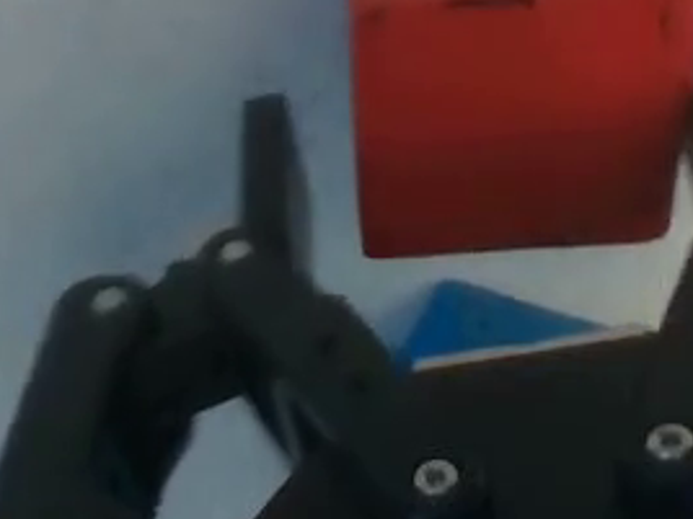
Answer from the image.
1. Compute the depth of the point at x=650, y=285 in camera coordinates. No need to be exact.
33 cm
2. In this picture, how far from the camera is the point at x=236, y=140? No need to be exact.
30 cm
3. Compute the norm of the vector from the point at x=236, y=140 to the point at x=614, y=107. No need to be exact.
10 cm
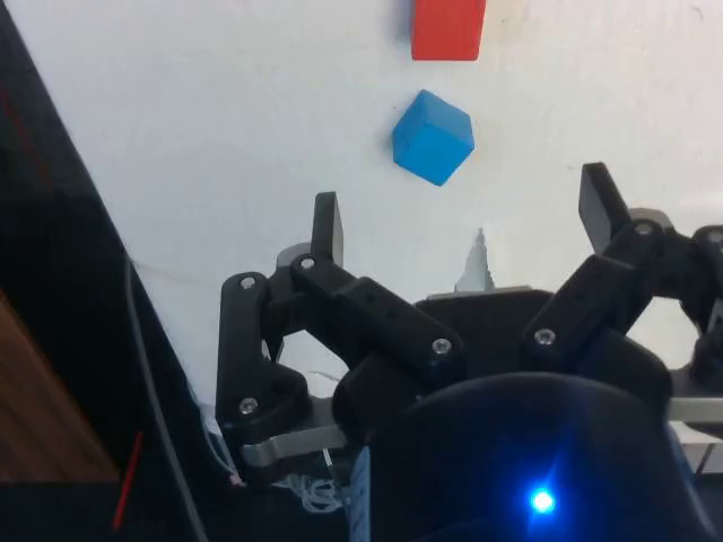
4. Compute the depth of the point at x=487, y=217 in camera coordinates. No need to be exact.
69 cm
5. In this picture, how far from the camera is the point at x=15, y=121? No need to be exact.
132 cm
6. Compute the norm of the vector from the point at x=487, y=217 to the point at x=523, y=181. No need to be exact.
5 cm
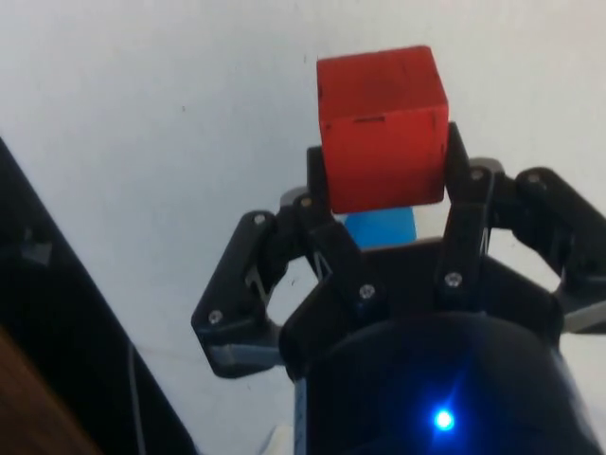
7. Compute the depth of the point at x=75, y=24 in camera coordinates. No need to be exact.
45 cm
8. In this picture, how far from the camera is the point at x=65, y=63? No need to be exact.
48 cm
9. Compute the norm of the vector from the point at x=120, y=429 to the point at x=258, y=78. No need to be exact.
81 cm
